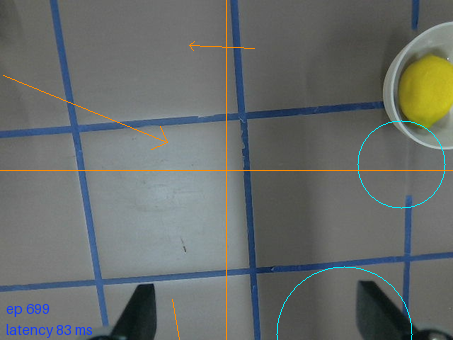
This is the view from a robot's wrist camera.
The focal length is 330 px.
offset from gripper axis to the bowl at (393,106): Right: 18.4 cm, up: 10.8 cm
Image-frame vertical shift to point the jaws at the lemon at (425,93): Up
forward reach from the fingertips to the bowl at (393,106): 25.1 cm
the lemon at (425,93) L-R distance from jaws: Right: 22.8 cm
